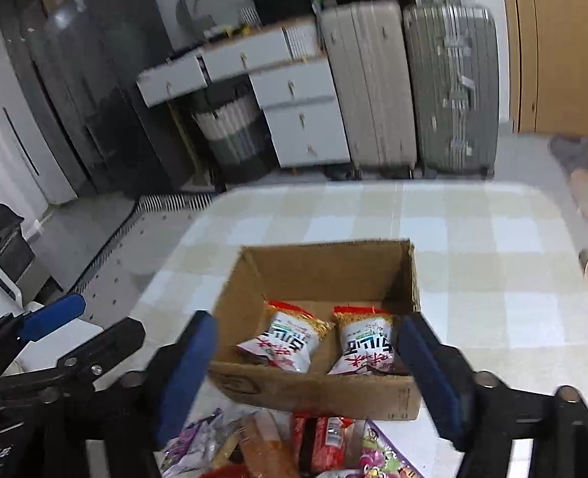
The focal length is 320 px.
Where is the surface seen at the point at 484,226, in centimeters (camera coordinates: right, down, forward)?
(29.0, -1.9, 41.5)

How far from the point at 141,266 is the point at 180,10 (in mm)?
1514

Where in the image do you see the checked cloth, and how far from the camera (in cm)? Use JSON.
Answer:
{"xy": [473, 232], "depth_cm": 41.4}

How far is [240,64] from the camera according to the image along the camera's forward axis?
3.887 ft

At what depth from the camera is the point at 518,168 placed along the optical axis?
3.862 feet

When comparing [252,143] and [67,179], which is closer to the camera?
[252,143]

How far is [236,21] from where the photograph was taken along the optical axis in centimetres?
139.4

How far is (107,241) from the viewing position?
1.71 meters

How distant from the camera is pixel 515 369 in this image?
0.836 feet

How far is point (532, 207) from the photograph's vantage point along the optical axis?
16.16 inches

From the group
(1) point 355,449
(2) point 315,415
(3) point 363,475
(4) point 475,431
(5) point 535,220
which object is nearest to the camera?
(4) point 475,431

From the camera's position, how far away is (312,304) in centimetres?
39.4

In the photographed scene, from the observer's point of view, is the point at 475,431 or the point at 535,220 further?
the point at 535,220

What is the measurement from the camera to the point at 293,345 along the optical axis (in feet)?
1.02

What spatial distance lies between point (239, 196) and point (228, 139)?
36.34 inches

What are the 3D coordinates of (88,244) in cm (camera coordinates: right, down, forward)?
(-140.0, 3.8, 181.0)

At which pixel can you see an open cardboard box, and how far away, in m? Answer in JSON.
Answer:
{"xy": [325, 268], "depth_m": 0.353}

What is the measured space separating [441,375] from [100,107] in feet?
6.93

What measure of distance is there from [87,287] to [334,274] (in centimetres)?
159.7
